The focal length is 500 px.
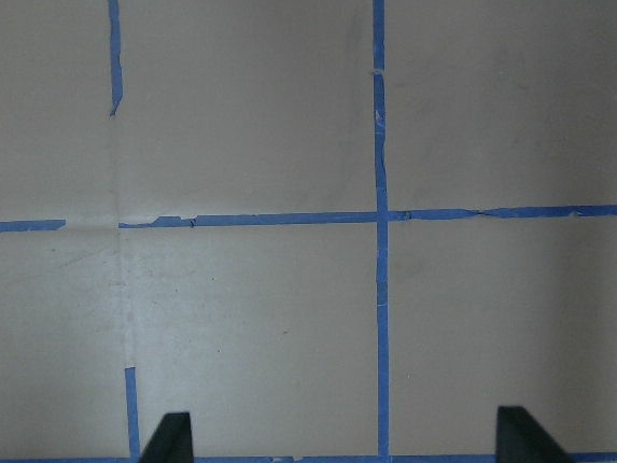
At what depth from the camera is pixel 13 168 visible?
475 mm

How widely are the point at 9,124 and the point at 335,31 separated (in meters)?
0.319

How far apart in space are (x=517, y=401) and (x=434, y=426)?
0.083 meters

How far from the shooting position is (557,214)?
0.468m

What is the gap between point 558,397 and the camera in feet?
1.576

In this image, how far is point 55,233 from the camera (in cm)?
47.9

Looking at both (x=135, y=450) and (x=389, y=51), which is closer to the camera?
(x=389, y=51)

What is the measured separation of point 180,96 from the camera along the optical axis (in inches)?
18.39

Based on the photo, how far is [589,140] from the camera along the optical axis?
46.2cm

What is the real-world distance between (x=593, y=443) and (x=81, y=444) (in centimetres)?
50.5

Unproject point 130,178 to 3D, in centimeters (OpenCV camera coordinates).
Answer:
(-16.8, -5.0, 47.4)

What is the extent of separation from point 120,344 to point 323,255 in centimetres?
21.7

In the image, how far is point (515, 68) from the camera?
0.459 meters

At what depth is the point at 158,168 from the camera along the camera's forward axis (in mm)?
473

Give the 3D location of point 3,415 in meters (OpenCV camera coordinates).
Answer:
(-0.306, 0.184, 0.494)

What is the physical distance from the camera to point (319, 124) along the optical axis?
46.6cm

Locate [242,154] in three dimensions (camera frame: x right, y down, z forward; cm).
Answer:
(-6.2, -7.2, 47.0)

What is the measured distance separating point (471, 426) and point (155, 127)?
416 millimetres

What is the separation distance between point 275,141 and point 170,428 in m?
0.363
